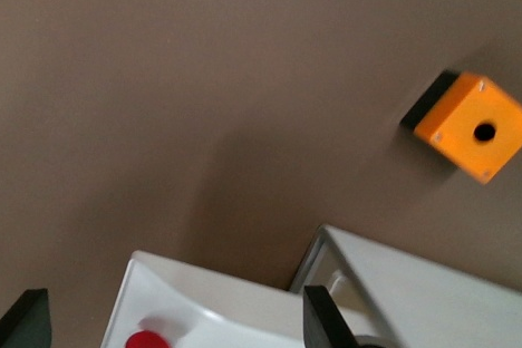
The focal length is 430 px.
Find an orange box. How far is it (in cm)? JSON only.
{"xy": [474, 124], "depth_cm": 39.8}
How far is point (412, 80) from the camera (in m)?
0.447
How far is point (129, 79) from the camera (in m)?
0.441
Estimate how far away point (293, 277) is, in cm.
51.4
